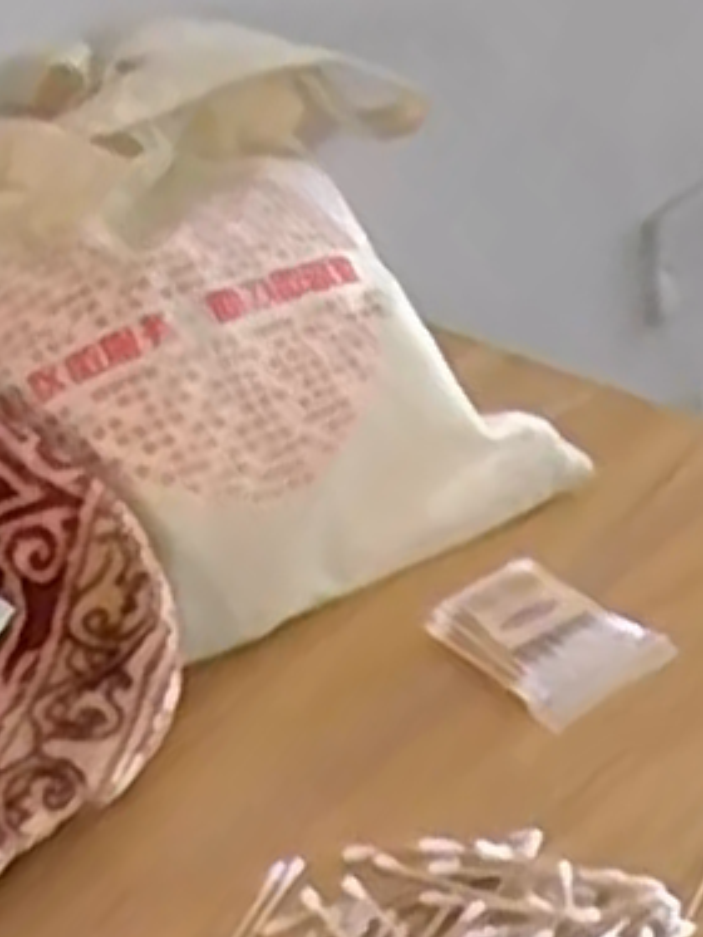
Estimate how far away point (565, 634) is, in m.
0.744
